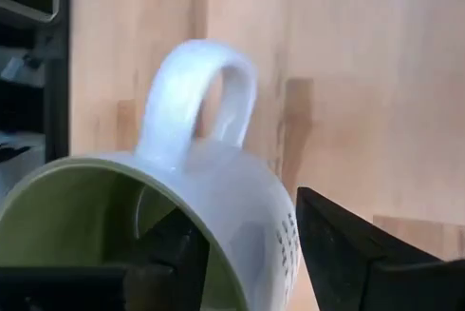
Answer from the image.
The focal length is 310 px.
Q: from the fingertips, is the handle at (x=197, y=90) under 10 centimeters away
[A] Yes
[B] No
A: A
